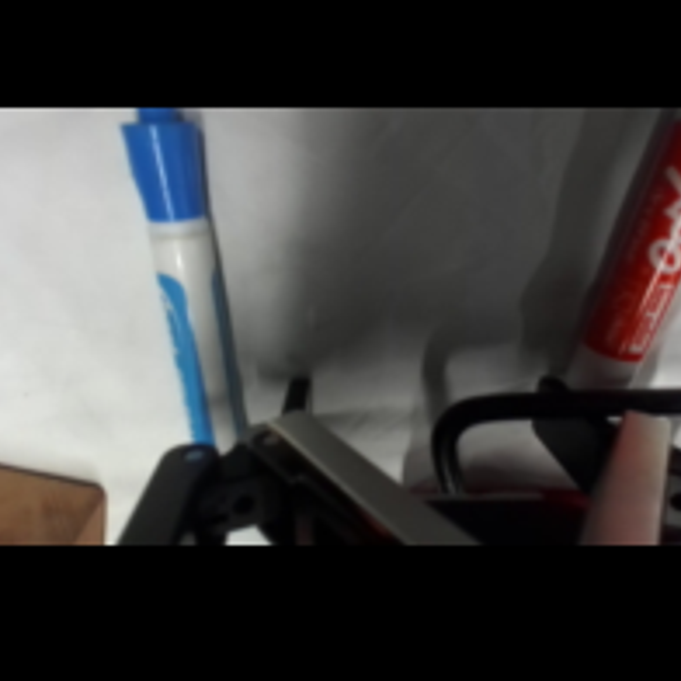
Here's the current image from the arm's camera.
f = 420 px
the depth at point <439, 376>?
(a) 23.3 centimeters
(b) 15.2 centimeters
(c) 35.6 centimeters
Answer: b
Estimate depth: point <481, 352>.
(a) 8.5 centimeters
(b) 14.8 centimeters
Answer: b
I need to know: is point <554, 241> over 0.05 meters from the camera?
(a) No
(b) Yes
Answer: b
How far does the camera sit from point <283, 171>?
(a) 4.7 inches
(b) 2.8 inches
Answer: a
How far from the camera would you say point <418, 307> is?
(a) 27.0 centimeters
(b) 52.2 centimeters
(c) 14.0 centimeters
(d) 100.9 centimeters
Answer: c
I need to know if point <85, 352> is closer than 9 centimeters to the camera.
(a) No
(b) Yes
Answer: a
